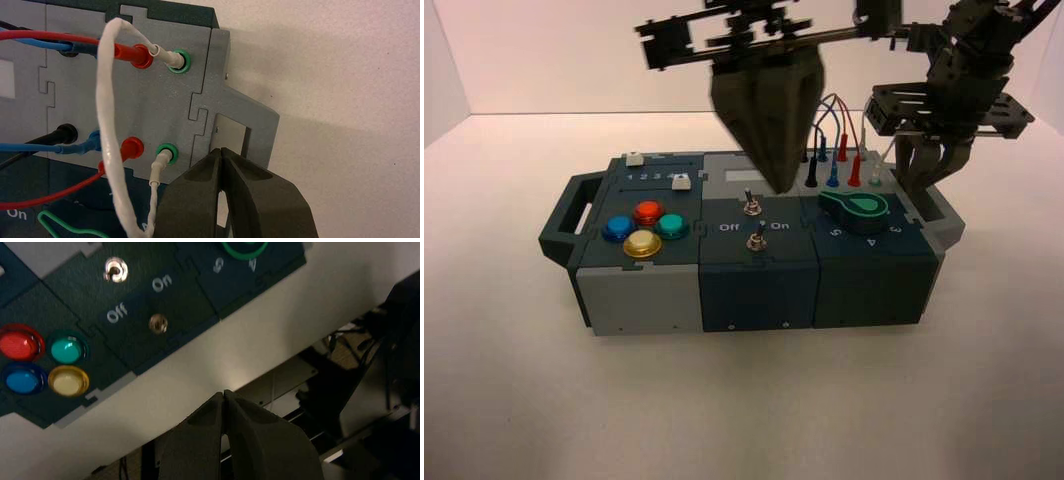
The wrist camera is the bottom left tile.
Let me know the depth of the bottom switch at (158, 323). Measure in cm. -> approximately 19.3 centimetres
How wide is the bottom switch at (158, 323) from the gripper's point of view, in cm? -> approximately 1.7 centimetres
